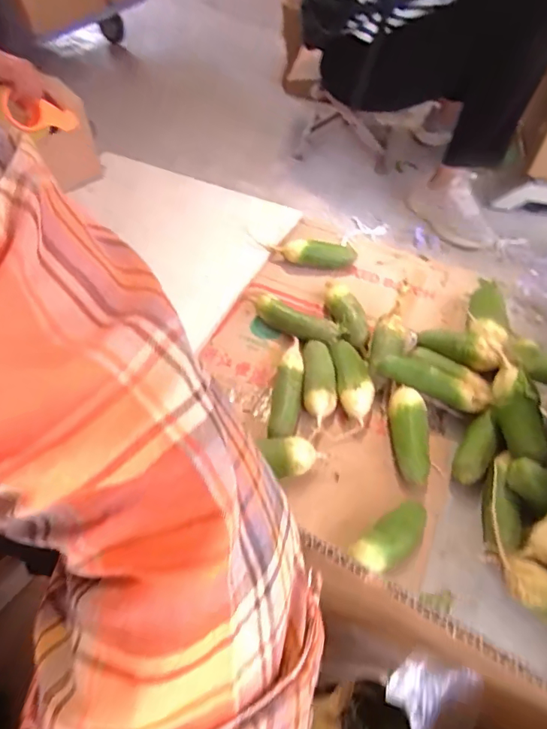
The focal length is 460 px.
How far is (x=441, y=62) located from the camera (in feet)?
3.666

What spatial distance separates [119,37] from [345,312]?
1542mm

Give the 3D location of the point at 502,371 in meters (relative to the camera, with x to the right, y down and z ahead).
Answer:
(0.366, 0.011, 0.735)

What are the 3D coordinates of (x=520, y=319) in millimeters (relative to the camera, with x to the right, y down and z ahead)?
(542, -100, 1009)

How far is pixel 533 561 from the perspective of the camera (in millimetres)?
615

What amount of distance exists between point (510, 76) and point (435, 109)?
315mm

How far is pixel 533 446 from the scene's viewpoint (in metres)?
0.688

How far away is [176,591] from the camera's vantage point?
0.414ft

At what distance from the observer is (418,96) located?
44.22 inches

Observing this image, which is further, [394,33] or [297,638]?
[394,33]

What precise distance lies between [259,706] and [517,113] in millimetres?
1407

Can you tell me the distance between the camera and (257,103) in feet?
5.455

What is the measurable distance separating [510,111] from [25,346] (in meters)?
1.400

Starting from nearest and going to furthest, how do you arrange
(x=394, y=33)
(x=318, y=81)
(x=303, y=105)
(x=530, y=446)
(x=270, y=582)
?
(x=270, y=582) < (x=530, y=446) < (x=394, y=33) < (x=318, y=81) < (x=303, y=105)

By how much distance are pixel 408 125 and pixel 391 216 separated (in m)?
0.486

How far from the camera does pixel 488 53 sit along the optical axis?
1.076 metres

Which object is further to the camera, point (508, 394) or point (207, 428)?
point (508, 394)

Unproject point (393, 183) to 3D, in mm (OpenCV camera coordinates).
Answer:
(336, -509, 1288)

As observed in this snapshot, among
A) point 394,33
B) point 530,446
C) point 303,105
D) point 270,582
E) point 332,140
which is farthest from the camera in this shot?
point 303,105

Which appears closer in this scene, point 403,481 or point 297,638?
point 297,638

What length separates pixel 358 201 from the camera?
1.284 metres

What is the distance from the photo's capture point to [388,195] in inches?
49.45

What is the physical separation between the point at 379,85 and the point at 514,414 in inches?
33.52
